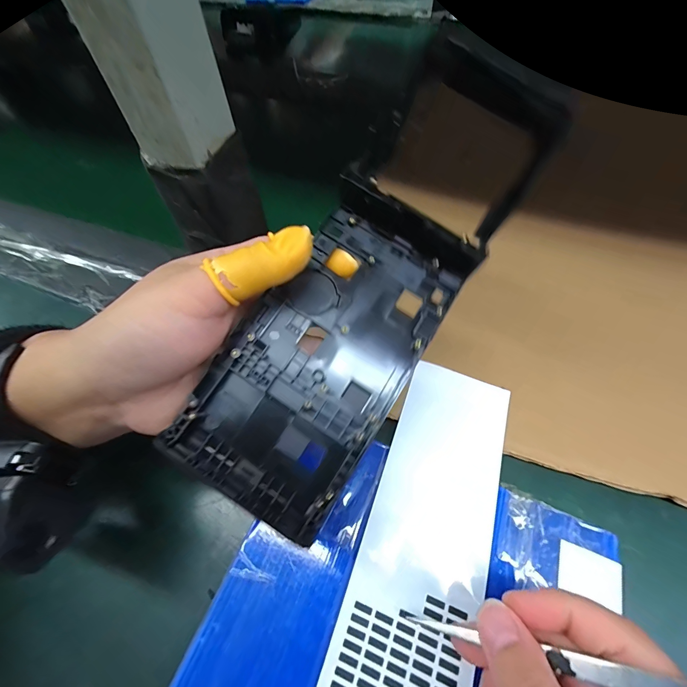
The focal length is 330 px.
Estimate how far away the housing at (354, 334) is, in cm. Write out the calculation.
Opposite edges: (515, 61), (225, 496)
Physical size ≈ 24.4 cm
Apparent size = sqrt((515 - 225)^2 + (496 - 61)^2) = 523 px
Distance from the camera = focal length * physical size / apparent size = 330 * 24.4 / 523 = 15.4 cm
